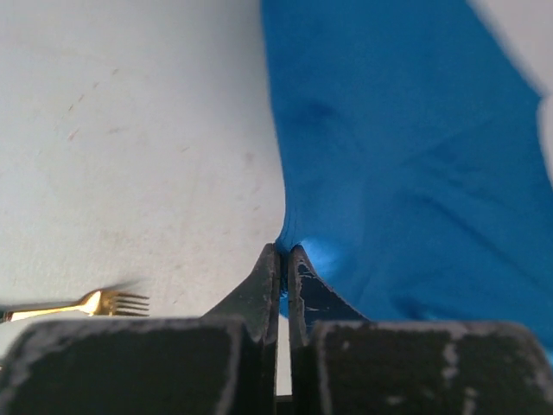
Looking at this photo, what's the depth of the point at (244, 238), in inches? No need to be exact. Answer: 15 inches.
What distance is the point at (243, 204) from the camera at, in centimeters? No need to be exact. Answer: 38 centimeters.
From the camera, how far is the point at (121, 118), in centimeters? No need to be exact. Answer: 32 centimeters.
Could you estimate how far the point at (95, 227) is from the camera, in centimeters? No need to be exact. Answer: 32 centimeters.
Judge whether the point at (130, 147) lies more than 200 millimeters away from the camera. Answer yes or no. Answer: Yes.
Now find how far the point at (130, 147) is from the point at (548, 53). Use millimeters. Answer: 612 millimeters.
